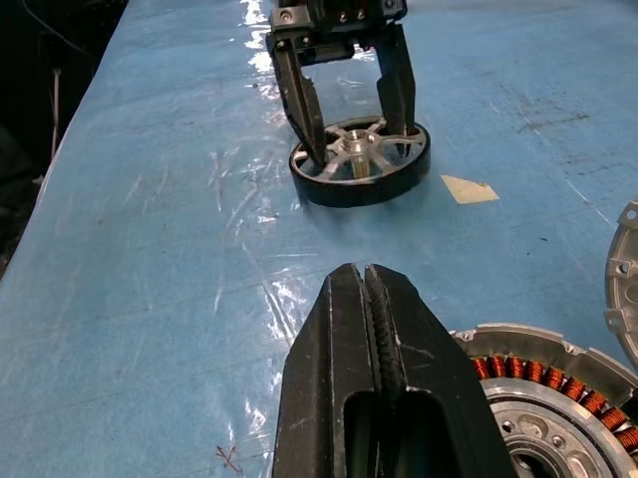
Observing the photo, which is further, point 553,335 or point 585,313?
point 585,313

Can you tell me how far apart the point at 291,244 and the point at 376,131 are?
8.8cm

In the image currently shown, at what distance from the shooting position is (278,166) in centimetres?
27.4

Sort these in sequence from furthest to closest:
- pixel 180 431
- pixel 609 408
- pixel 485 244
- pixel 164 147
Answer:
pixel 164 147
pixel 485 244
pixel 180 431
pixel 609 408

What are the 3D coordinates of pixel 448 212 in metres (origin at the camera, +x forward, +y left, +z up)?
(0.230, -0.077, 0.018)

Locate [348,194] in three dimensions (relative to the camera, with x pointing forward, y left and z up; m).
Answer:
(0.230, -0.019, 0.028)

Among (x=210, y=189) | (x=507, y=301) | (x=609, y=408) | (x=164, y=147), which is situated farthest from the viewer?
(x=164, y=147)

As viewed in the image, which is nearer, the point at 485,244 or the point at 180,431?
the point at 180,431

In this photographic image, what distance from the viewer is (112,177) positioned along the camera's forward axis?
28.6cm

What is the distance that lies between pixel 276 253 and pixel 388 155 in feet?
0.298

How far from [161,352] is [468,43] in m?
0.393

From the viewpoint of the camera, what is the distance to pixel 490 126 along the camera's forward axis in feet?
0.939

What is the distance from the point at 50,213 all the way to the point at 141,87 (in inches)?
7.05

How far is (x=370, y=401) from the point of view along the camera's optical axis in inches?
2.39

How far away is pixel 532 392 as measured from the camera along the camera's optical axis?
13.1 centimetres

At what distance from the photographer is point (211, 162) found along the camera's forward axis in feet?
0.937

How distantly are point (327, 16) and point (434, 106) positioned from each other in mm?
139

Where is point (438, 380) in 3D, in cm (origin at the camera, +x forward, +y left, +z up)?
(6.1, -1.9, -2.1)

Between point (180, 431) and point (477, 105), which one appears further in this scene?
point (477, 105)

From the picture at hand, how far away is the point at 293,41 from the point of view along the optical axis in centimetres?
21.2

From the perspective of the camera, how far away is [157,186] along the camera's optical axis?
10.79 inches

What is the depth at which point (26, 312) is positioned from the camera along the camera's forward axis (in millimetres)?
211

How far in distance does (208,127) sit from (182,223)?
0.354 feet
